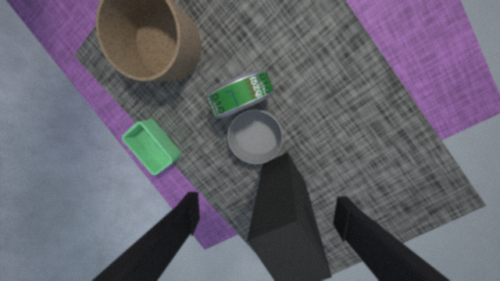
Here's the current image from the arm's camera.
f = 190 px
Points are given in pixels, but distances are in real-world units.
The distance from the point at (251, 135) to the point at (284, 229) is 6.7 inches.
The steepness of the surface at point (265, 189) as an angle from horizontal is 90 deg.
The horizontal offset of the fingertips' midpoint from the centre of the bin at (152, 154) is 8.0 inches.
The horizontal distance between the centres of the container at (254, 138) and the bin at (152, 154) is 7.1 inches.
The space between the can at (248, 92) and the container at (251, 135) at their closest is 0.2 inches.
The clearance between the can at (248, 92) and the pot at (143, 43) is 1.9 inches.
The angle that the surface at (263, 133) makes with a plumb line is 90 deg.
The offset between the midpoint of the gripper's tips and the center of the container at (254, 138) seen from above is 1.2 inches.
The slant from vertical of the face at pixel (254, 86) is 53 deg.
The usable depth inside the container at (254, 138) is 1.2 inches.
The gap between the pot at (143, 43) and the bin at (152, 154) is 2.8 inches.
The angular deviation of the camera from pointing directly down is 18 deg.
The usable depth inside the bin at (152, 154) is 1.0 inches.
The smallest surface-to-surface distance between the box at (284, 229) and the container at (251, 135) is 0.5 inches.
